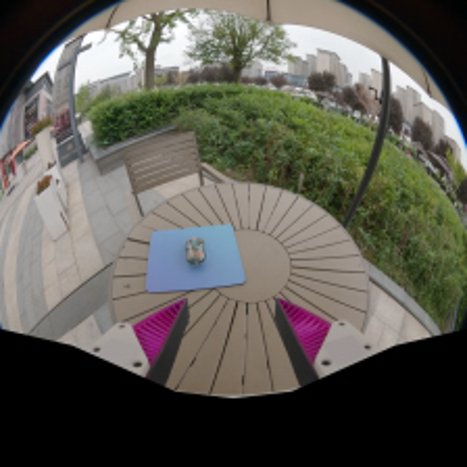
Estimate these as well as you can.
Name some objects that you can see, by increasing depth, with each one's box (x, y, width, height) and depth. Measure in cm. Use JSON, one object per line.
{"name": "blue mat", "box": [146, 225, 100, 67], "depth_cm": 46.1}
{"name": "small glass jar", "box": [186, 238, 20, 27], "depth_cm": 47.7}
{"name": "brown slatted chair", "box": [123, 131, 100, 86], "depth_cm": 101.4}

